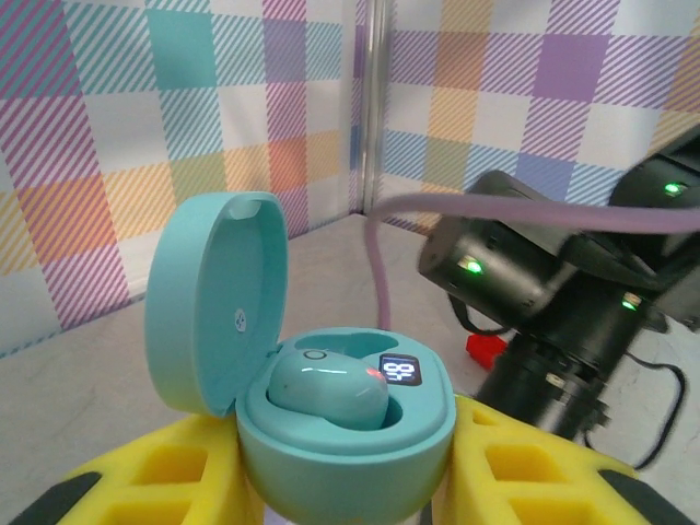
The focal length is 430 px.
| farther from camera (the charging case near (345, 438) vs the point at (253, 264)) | point at (253, 264) |
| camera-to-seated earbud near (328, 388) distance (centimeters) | 6.8 |
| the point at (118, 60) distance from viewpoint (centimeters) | 48.3 |
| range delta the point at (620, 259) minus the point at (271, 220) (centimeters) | 11.4 |
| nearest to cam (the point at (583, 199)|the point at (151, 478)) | point at (151, 478) |
